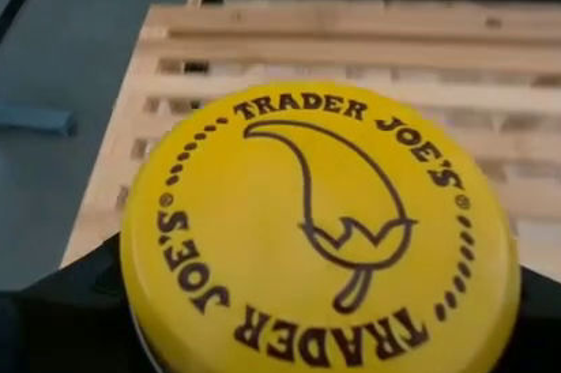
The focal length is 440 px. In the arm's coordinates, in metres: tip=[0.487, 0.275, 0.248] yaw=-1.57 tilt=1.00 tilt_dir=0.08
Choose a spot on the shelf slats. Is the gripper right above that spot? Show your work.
Shelf slats: at (553, 68)
Where the gripper would land: (270, 218)
Offset right in the image ≈ 0.146 m
Offset up in the image ≈ 0.113 m
Image right, in the arm's axes = (cos(yaw), sin(yaw)) = (cos(-1.57), sin(-1.57)) = (0.001, -1.000)
Image up, in the arm's axes = (-sin(yaw), cos(yaw)) = (1.000, 0.001)
Move = offset right × image right + offset up × image up = 0.146 × (0.001, -1.000) + 0.113 × (1.000, 0.001) = (0.113, -0.146) m
New position = tip + move = (0.487, 0.275) + (0.113, -0.146) = (0.600, 0.129) m
Length of the move = √(0.113² + (-0.146)²) = 0.185 m
Lined up (within 0.02 m)? 0.185 ≥ 0.02, so no
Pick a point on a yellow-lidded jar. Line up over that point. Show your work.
Yellow-lidded jar: at (315, 230)
Where the gripper would land: (270, 218)
Offset right in the image ≈ 0.007 m
Offset up in the image ≈ -0.023 m
Image right, in the arm's axes = (cos(yaw), sin(yaw)) = (cos(-1.57), sin(-1.57)) = (0.001, -1.000)
Image up, in the arm's axes = (-sin(yaw), cos(yaw)) = (1.000, 0.001)
Move = offset right × image right + offset up × image up = 0.007 × (0.001, -1.000) + (-0.023) × (1.000, 0.001) = (-0.023, -0.007) m
New position = tip + move = (0.487, 0.275) + (-0.023, -0.007) = (0.464, 0.268) m
Length of the move = √((-0.023)² + (-0.007)²) = 0.024 m
Lined up before moving (within 0.02 m)? 0.024 ≥ 0.02, so no
